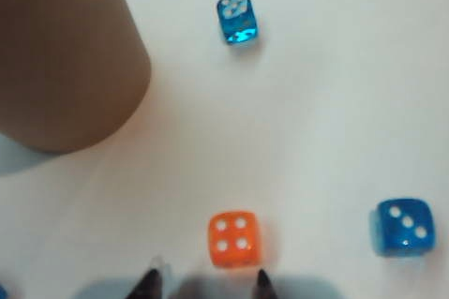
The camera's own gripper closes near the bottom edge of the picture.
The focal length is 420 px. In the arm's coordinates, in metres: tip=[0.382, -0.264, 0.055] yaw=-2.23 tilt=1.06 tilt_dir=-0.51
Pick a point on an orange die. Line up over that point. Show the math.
Orange die: at (235, 240)
Spot straight below the gripper: (225, 297)
Offset right in the picture ≈ 0.006 m
Offset up in the picture ≈ 0.011 m
Picture right, in the arm's axes = (cos(yaw), sin(yaw)) = (cos(-2.23), sin(-2.23)) = (-0.612, -0.790)
Picture up, in the arm's axes = (-sin(yaw), cos(yaw)) = (0.790, -0.612)
Move = offset right × picture right + offset up × picture up = 0.006 × (-0.612, -0.790) + 0.011 × (0.790, -0.612) = (0.005, -0.011) m
New position = tip + move = (0.382, -0.264) + (0.005, -0.011) = (0.387, -0.275) m
Length of the move = √(0.005² + (-0.011)²) = 0.012 m
Lined up before moving (within 0.02 m)? 0.012 < 0.02, so yes
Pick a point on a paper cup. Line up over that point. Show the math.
Paper cup: at (29, 22)
Spot straight below the gripper: (225, 297)
Offset right in the picture ≈ -0.027 m
Offset up in the picture ≈ 0.045 m
Picture right, in the arm's axes = (cos(yaw), sin(yaw)) = (cos(-2.23), sin(-2.23)) = (-0.612, -0.790)
Picture up, in the arm's axes = (-sin(yaw), cos(yaw)) = (0.790, -0.612)
Move = offset right × picture right + offset up × picture up = -0.027 × (-0.612, -0.790) + 0.045 × (0.790, -0.612) = (0.052, -0.006) m
New position = tip + move = (0.382, -0.264) + (0.052, -0.006) = (0.434, -0.270) m
Length of the move = √(0.052² + (-0.006)²) = 0.052 m
Lined up before moving (within 0.02 m)? 0.052 ≥ 0.02, so no
